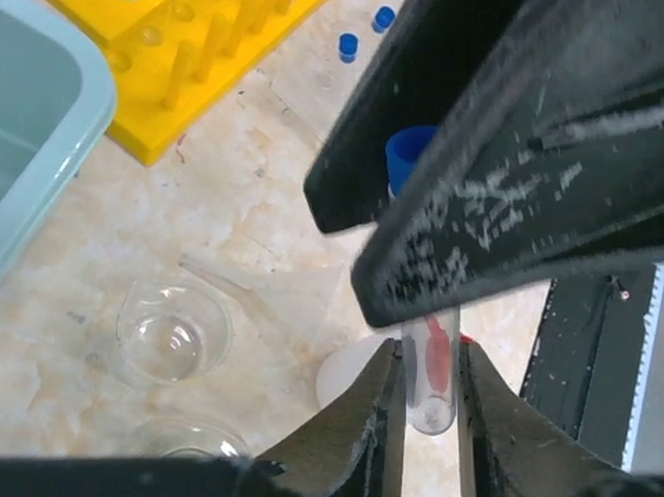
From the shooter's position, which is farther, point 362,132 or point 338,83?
point 338,83

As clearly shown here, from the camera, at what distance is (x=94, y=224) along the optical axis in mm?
400

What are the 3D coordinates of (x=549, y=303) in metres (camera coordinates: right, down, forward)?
(0.194, 0.049, 0.509)

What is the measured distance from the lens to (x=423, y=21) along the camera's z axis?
10.0 cm

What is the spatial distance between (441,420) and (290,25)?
416mm

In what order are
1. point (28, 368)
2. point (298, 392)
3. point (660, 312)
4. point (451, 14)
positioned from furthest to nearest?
point (660, 312) → point (298, 392) → point (28, 368) → point (451, 14)

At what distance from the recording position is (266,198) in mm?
447

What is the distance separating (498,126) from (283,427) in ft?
1.159

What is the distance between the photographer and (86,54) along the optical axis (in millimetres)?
275

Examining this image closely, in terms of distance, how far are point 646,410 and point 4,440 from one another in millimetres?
494

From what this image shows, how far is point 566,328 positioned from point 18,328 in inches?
16.05

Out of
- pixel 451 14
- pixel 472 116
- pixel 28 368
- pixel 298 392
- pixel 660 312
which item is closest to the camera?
pixel 472 116

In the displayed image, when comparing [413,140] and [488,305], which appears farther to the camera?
[488,305]

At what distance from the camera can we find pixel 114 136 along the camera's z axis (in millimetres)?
419

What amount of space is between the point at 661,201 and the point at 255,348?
13.57 inches

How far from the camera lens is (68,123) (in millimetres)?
263

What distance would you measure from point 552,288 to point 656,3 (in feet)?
1.562

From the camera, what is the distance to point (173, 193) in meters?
0.425

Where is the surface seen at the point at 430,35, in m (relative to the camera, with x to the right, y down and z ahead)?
(0.017, -0.036, 0.101)

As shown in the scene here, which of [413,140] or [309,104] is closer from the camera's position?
[413,140]

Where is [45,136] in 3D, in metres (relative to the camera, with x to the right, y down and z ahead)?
(-0.146, -0.058, 0.341)

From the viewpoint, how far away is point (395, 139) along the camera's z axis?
4.05 inches

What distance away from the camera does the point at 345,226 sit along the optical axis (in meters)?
0.116
